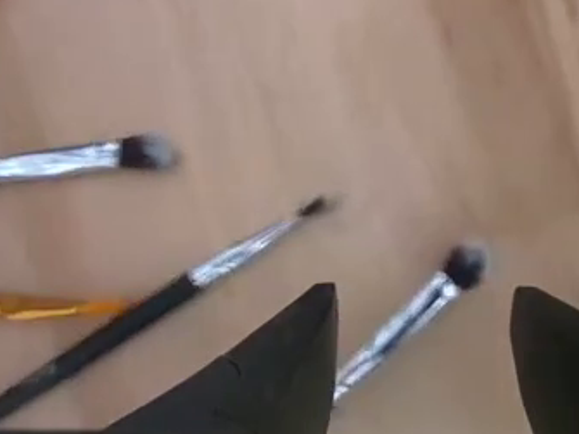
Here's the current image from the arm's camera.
What distance separates point (113, 312) from the camera?
1) 15.1 cm 2) 8.8 cm 3) 5.1 cm 4) 26.1 cm
1
Point (310, 402) and point (177, 178): which one is nearer to the camera?
1) point (310, 402) 2) point (177, 178)
1
Find the depth of the gold ferrule located at (6, 306).
1) 8.8 cm 2) 16.0 cm
2
